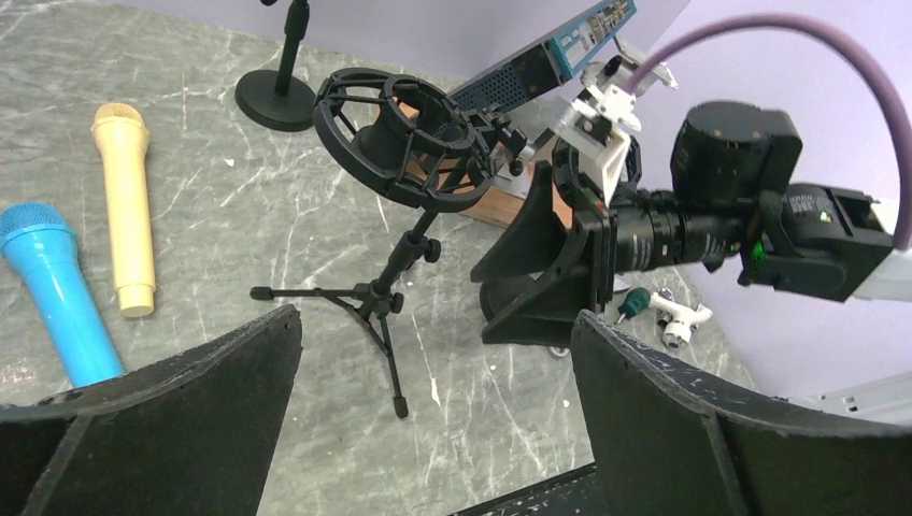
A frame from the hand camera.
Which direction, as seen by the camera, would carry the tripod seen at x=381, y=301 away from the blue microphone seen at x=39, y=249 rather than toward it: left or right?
Right

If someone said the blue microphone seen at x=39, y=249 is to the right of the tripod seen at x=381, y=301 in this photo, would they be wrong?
Yes

